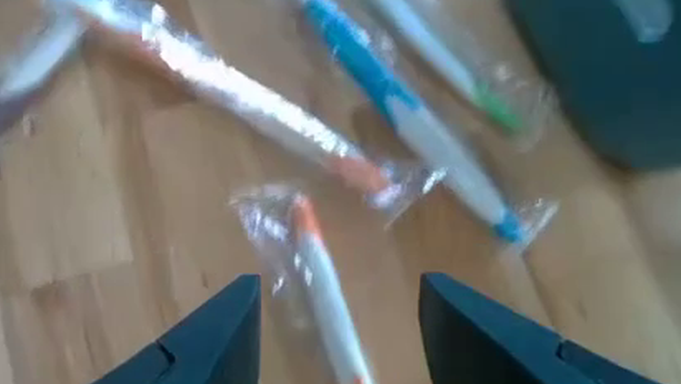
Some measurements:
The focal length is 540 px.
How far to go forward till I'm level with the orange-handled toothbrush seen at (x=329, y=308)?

About 6.1 cm along the axis.

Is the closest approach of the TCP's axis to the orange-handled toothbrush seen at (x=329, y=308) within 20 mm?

no

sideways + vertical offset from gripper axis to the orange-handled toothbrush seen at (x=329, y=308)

Move 0.1 cm to the left and 4.2 cm down.

